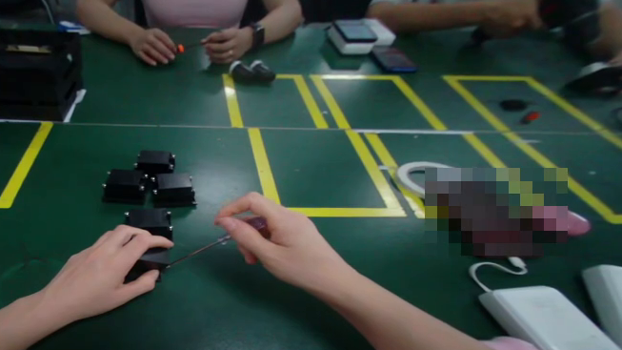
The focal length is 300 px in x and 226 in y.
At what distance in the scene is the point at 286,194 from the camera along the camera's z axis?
47.1 cm

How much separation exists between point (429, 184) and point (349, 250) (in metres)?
0.153

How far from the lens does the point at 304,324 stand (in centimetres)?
28.8

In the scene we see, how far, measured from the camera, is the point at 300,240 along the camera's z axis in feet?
0.797

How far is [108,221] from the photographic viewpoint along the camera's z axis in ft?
1.064

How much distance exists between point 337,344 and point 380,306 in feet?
0.305

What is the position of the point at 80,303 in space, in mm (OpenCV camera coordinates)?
(-177, 131, 181)

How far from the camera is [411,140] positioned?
677 mm

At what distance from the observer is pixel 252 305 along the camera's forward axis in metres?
0.288

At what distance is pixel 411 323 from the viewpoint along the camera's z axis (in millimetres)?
237

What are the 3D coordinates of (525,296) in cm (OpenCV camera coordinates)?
(20.3, 16.5, 38.0)

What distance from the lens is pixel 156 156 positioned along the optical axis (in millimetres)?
418

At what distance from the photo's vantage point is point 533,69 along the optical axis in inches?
42.28

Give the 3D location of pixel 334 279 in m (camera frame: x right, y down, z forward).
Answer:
(0.023, 0.101, 0.242)
